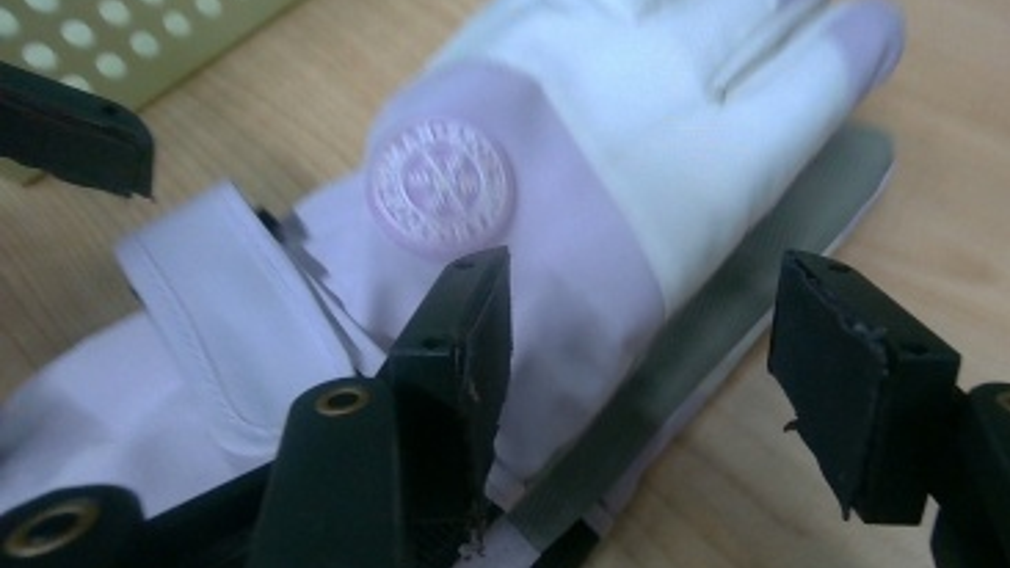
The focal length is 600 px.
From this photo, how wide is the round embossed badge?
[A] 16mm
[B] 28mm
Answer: [B] 28mm
